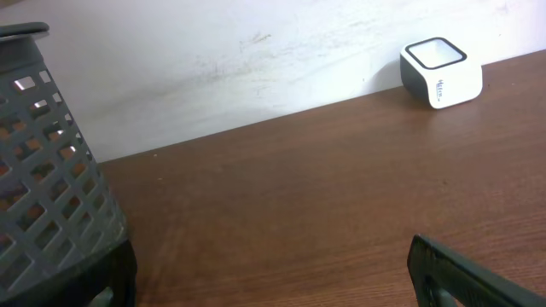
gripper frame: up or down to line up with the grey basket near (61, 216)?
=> down
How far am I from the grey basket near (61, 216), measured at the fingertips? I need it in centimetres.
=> 25.8
